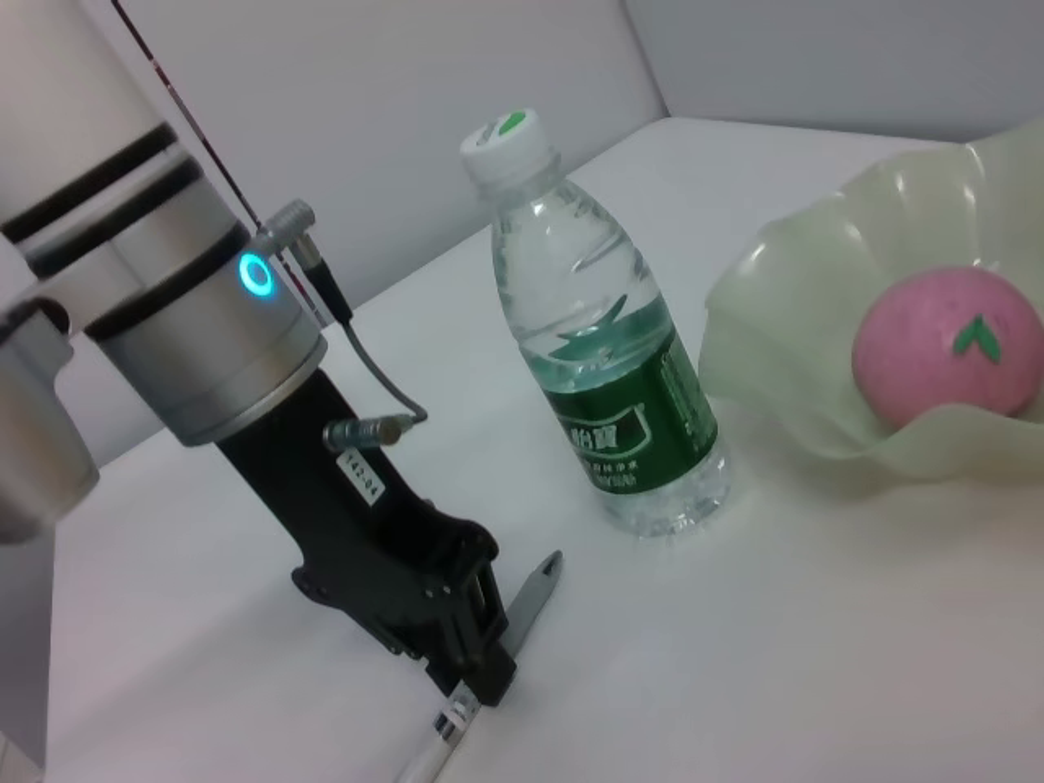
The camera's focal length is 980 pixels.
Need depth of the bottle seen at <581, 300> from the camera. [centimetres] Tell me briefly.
The bottle seen at <581, 300> is at a depth of 36.2 cm.

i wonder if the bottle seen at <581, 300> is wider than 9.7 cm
No

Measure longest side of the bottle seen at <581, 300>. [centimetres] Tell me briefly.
At full length, the bottle seen at <581, 300> measures close to 18.2 cm.

